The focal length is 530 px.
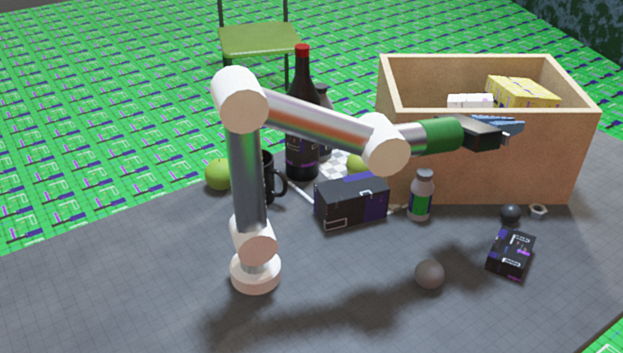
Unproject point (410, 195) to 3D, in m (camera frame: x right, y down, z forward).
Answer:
(0.196, 0.038, 1.045)

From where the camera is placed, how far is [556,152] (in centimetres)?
103.0

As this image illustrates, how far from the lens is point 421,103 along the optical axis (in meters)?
1.241

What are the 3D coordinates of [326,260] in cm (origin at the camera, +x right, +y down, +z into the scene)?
(2.8, 15.5, 97.1)

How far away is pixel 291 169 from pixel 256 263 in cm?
33.0

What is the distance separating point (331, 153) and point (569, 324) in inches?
23.69

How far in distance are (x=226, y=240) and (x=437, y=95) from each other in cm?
59.5

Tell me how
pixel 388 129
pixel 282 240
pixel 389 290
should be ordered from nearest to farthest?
pixel 388 129 → pixel 389 290 → pixel 282 240

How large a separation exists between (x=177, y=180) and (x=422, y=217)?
5.905 feet

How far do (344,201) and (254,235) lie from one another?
0.765ft

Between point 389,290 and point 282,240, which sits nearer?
point 389,290

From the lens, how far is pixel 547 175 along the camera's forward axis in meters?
1.063

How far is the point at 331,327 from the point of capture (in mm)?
851

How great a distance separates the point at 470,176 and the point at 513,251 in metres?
0.183

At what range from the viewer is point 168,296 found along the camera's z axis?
0.898m

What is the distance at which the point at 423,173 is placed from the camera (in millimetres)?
1011

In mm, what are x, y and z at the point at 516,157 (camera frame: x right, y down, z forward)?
(401, -38, 1036)

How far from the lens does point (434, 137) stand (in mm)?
800

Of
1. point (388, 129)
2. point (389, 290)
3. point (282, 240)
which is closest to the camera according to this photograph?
point (388, 129)

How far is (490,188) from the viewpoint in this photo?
1.082m

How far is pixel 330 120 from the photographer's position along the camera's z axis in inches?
28.94

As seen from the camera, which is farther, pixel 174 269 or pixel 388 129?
pixel 174 269
